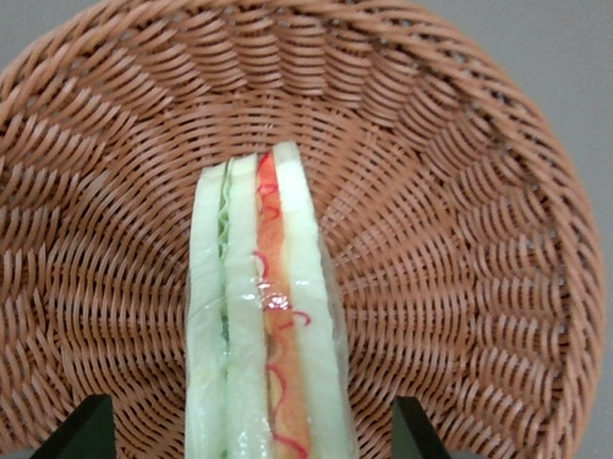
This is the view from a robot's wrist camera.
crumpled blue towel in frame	no
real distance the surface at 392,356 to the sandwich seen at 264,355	11.5 cm
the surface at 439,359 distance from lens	24.1 cm
